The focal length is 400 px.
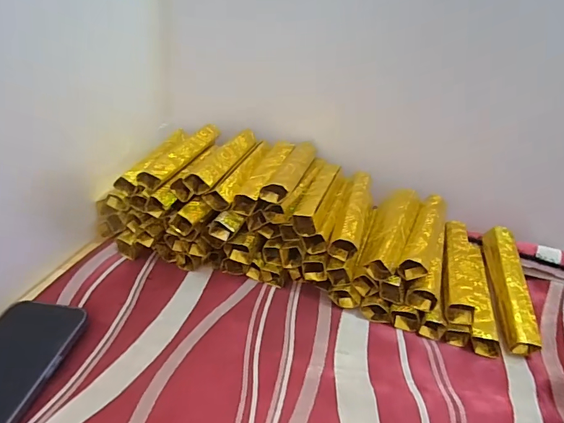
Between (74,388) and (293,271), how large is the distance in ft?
0.694

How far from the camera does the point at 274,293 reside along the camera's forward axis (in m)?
0.393

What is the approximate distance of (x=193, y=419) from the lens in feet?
0.919

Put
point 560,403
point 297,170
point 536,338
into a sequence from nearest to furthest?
point 560,403, point 536,338, point 297,170

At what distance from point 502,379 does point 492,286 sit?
0.094 meters

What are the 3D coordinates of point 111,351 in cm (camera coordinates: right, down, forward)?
(-13.9, 11.4, 32.9)

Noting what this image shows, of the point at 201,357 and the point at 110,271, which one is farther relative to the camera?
the point at 110,271

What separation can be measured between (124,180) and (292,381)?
0.261 metres

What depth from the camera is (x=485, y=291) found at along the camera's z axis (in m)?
0.372

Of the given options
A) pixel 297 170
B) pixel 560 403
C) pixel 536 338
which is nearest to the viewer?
pixel 560 403

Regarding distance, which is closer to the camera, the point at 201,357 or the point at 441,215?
the point at 201,357

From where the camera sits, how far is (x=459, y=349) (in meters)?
0.341

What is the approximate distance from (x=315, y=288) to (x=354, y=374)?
0.330 feet

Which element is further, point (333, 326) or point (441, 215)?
point (441, 215)

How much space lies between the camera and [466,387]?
31.3 cm

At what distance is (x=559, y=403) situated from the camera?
0.301 metres

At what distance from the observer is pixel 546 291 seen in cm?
39.8

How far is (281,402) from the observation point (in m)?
0.295

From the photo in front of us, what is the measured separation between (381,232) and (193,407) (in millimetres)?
219

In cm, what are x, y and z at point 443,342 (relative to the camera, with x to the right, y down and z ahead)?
(13.8, 11.2, 34.5)

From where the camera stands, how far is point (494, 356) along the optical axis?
333 millimetres

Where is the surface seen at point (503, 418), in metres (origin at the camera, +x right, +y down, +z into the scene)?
(0.158, 0.147, 0.287)

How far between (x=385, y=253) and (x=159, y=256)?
0.235 metres
